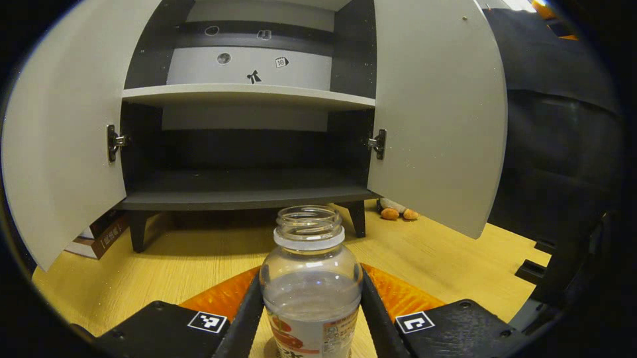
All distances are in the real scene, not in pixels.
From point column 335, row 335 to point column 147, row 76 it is 52.0 cm.
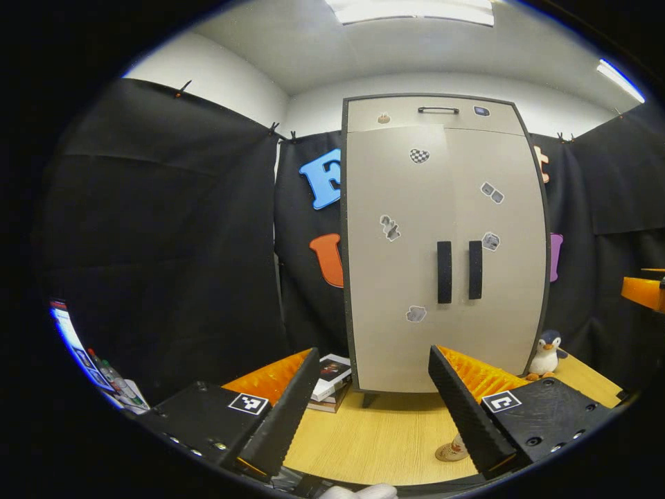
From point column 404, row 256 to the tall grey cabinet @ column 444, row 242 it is 8.8 cm.
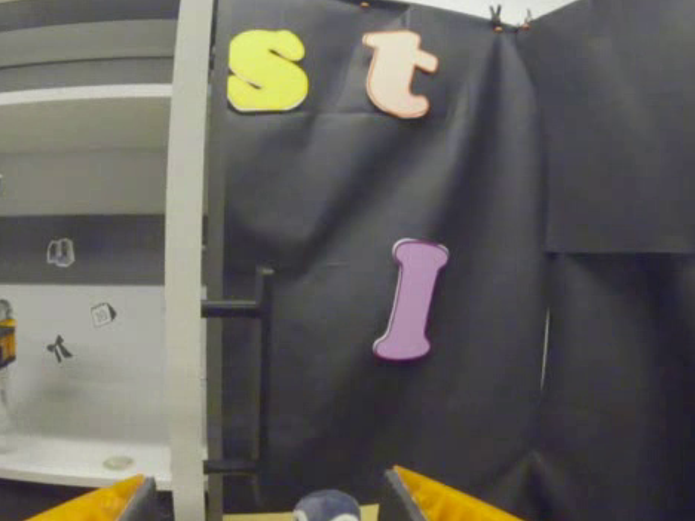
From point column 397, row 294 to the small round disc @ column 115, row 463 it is 71.1 cm.
